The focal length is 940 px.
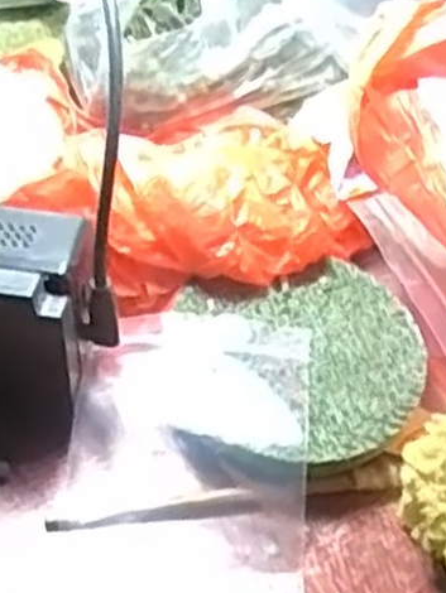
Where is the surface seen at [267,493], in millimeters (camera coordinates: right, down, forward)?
(17, 75, 370)

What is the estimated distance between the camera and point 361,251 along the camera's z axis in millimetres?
466

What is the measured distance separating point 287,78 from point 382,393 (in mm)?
173

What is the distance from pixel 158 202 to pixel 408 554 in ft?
0.565

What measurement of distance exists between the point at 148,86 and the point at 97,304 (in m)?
0.142

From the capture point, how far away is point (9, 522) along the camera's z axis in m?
0.364

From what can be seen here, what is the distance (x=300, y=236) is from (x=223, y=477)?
110mm

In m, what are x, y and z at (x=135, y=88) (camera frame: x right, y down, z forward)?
(-0.044, -0.104, 0.460)

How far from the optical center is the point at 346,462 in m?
0.374

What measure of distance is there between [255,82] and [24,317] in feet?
0.609

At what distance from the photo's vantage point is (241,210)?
41.3 centimetres

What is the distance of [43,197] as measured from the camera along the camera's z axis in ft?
1.312

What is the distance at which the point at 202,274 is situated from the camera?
410 mm

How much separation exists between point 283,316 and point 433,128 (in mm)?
104

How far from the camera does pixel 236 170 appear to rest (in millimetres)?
421

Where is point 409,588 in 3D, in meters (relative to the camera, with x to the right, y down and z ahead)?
(0.069, 0.106, 0.357)

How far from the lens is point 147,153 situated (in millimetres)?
413

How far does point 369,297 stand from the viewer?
0.421 metres
